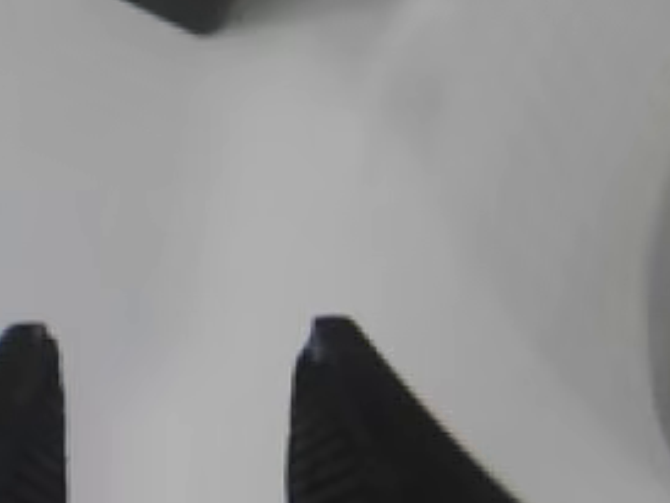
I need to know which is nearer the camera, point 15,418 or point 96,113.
point 15,418
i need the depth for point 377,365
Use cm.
10.9 cm
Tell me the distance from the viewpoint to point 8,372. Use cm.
10.3 cm
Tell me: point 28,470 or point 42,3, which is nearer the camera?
point 28,470
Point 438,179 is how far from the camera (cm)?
32.6 cm
